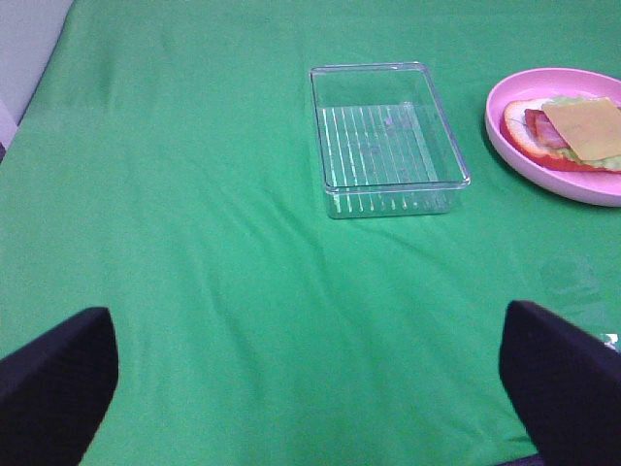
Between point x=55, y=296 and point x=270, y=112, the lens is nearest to point x=55, y=296.
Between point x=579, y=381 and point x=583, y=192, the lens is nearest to point x=579, y=381.
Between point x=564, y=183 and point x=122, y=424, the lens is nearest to point x=122, y=424.
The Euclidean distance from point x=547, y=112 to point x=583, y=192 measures 116 mm.
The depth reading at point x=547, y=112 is 530 mm.
